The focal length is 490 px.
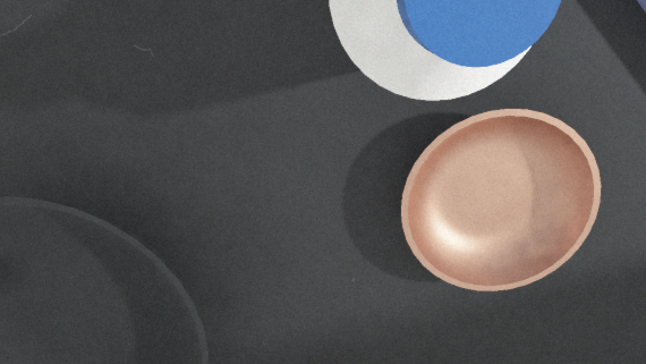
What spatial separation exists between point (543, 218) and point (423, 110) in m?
0.080

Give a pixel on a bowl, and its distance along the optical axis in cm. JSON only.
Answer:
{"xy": [501, 200], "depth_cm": 24.0}

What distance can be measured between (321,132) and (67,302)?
0.164 metres

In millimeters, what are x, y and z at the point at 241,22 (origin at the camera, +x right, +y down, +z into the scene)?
(-35, -70, 216)

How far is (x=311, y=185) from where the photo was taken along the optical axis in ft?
0.797

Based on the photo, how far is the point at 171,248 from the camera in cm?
25.7

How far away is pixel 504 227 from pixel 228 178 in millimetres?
139

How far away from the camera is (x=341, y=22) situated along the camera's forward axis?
128mm

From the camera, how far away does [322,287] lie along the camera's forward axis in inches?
10.38

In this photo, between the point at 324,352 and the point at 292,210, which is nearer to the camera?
the point at 292,210

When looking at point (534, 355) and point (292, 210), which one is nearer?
point (292, 210)

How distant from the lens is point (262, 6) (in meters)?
0.214

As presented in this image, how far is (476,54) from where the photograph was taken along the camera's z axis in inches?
3.79

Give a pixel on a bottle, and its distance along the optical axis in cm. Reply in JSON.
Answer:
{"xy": [441, 26], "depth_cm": 9.4}

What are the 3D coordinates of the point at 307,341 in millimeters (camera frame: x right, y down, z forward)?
(-9, 90, 276)

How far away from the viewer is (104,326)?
10.62 inches

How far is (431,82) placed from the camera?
0.416ft
